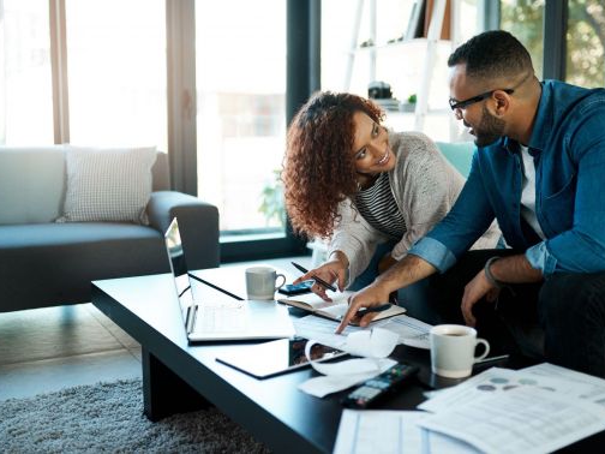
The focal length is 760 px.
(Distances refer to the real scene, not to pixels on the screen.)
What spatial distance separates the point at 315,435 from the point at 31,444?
1083mm

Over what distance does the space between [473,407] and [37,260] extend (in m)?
2.15

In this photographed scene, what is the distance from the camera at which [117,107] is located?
168 inches

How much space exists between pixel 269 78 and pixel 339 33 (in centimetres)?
51

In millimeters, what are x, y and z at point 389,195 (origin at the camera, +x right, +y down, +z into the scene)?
(260, -95, 2269)

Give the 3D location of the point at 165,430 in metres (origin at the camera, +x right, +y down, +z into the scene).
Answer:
(-0.35, 0.52, 1.97)

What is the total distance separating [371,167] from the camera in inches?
83.8

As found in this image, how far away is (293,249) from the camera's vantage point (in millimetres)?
4763

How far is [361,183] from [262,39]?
2.54 m

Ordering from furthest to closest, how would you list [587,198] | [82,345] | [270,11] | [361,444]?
[270,11] > [82,345] > [587,198] > [361,444]

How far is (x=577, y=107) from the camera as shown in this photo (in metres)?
1.67

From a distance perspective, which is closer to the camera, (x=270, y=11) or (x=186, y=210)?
(x=186, y=210)

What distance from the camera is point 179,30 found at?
14.0ft

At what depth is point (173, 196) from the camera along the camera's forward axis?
3451 mm

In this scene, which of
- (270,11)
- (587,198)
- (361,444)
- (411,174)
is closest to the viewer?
(361,444)

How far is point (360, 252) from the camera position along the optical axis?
227cm

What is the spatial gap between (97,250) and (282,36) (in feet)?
7.16

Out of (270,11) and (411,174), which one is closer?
(411,174)

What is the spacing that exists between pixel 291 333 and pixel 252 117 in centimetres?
315

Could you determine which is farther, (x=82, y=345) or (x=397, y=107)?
(x=397, y=107)

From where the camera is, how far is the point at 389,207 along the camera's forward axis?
229 cm

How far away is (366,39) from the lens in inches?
178

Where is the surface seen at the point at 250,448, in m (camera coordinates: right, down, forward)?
(-0.12, 0.53, 1.82)
